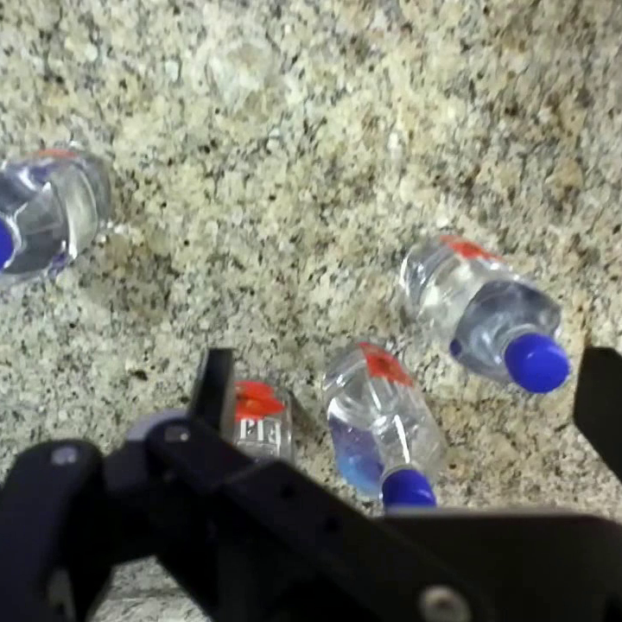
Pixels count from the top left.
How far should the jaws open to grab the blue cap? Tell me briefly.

3.1 cm or so.

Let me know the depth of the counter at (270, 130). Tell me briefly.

46.3 cm or so.

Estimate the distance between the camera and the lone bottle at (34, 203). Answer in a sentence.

I'd estimate 33.2 cm.

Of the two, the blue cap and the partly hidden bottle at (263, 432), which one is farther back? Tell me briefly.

the partly hidden bottle

